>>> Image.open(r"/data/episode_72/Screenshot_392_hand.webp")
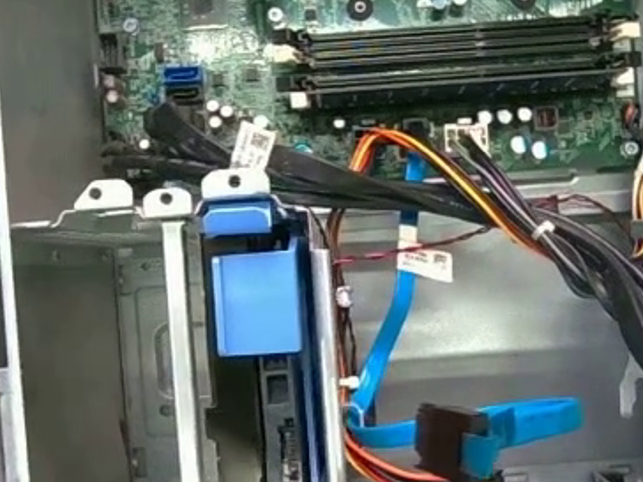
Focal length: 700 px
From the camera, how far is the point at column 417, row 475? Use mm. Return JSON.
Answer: {"value_mm": 231}
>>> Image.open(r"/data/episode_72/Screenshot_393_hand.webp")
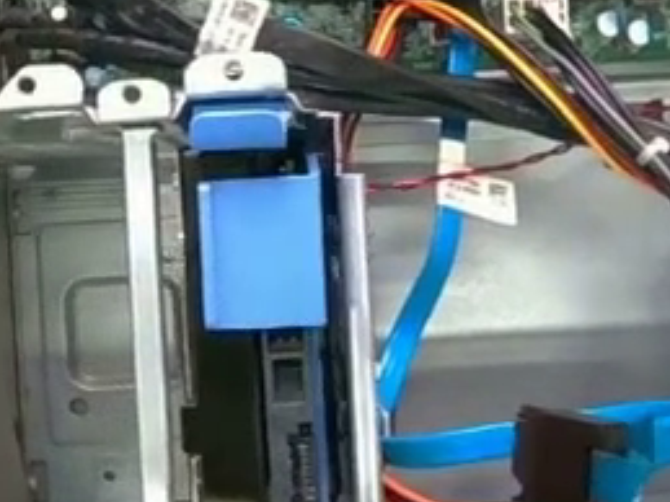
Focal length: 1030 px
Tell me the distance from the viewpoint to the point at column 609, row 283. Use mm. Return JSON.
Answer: {"value_mm": 344}
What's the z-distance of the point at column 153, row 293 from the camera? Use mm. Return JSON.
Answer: {"value_mm": 181}
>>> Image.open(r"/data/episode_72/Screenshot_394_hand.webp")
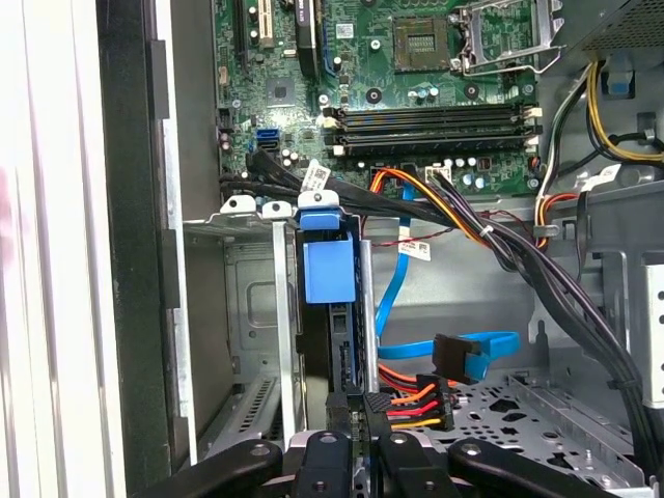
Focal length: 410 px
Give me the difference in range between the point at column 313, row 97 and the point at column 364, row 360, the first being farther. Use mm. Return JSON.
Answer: {"value_mm": 128}
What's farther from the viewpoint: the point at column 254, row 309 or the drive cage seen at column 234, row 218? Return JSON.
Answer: {"value": "point at column 254, row 309"}
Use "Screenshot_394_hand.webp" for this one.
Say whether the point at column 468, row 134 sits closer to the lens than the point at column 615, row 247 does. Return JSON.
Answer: {"value": false}
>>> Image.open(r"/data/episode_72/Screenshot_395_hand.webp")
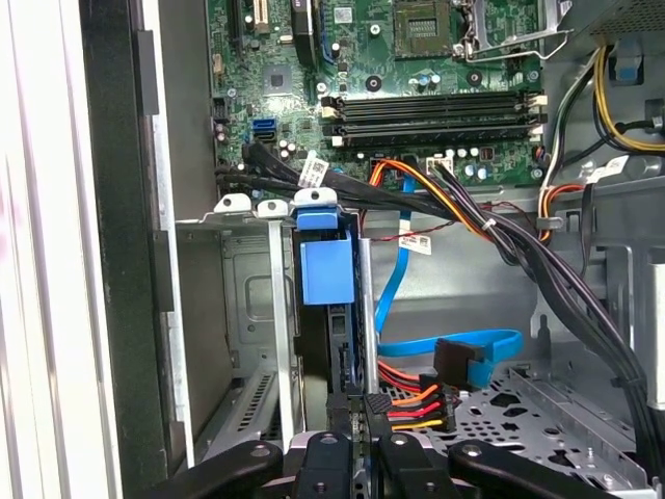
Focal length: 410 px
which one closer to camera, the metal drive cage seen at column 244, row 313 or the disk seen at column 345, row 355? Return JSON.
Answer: {"value": "disk"}
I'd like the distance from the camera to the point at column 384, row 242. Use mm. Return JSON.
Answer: {"value_mm": 329}
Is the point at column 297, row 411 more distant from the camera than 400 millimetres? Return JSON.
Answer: {"value": false}
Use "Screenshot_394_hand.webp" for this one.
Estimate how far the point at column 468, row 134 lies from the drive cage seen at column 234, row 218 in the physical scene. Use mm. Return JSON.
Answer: {"value_mm": 203}
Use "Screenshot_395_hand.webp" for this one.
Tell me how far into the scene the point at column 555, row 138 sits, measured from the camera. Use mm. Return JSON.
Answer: {"value_mm": 303}
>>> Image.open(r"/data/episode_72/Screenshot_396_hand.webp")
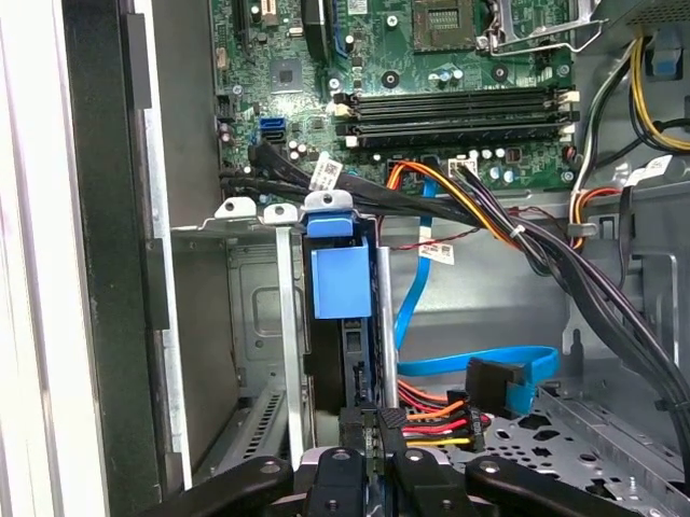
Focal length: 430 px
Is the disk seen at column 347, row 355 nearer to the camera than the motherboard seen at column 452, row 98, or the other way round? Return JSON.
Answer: {"value": "disk"}
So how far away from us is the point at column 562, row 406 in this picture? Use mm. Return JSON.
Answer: {"value_mm": 273}
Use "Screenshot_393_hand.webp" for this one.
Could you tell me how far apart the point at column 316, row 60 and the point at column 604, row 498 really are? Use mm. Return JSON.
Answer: {"value_mm": 119}
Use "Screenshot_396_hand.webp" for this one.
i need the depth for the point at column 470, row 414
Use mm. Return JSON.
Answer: {"value_mm": 175}
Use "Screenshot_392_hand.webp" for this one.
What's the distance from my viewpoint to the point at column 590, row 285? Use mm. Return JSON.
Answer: {"value_mm": 255}
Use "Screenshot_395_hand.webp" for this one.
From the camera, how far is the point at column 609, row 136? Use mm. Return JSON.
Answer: {"value_mm": 279}
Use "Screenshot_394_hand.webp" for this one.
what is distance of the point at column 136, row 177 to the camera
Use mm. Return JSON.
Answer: {"value_mm": 159}
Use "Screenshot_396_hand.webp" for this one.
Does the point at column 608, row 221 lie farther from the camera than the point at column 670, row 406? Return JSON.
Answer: {"value": true}
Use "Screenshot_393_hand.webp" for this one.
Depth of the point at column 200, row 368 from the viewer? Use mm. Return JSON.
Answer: {"value_mm": 184}
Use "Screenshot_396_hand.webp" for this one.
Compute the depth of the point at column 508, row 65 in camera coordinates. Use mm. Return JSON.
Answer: {"value_mm": 292}
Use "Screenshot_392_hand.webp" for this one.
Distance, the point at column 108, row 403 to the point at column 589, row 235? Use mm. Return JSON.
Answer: {"value_mm": 211}
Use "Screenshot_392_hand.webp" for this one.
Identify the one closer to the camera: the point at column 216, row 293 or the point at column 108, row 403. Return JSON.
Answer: {"value": "point at column 216, row 293"}
